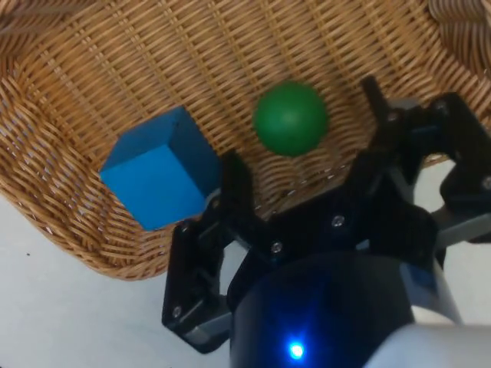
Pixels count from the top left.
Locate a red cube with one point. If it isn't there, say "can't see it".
can't see it
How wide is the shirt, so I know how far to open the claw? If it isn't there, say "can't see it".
can't see it
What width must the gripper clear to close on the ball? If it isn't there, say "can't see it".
4.4 cm
